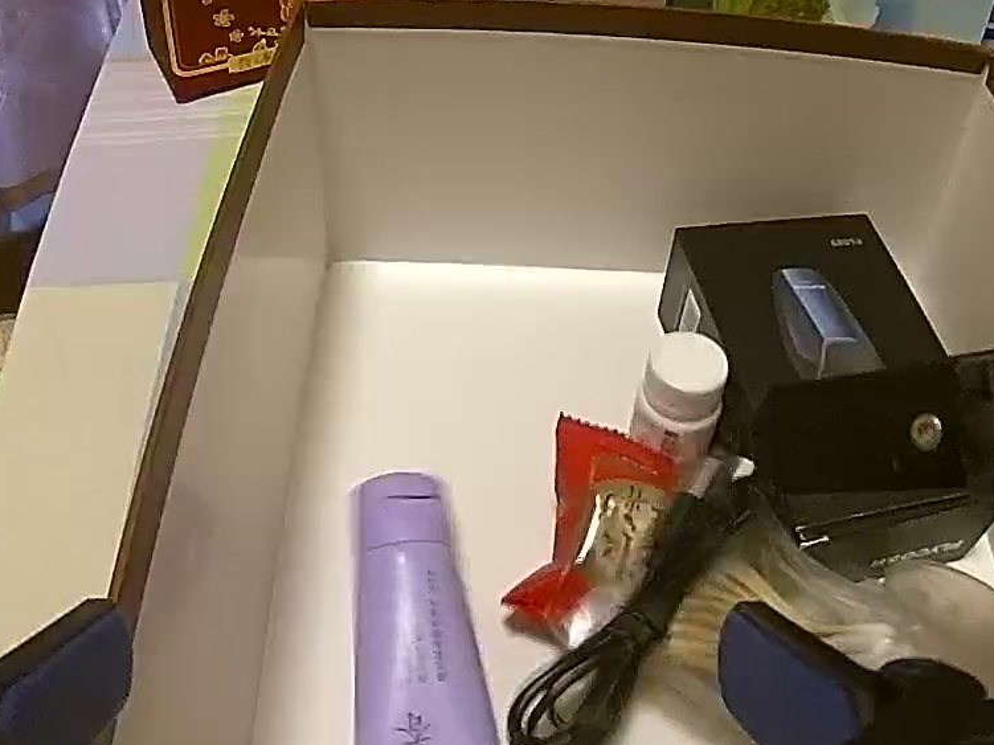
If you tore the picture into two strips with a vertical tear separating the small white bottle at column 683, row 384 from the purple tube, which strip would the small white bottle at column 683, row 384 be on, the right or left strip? right
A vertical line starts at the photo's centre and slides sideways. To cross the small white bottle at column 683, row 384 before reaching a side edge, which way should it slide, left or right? right
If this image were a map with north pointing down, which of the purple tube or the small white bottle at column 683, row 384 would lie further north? the purple tube
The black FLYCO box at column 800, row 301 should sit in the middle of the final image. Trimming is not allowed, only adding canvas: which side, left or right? right
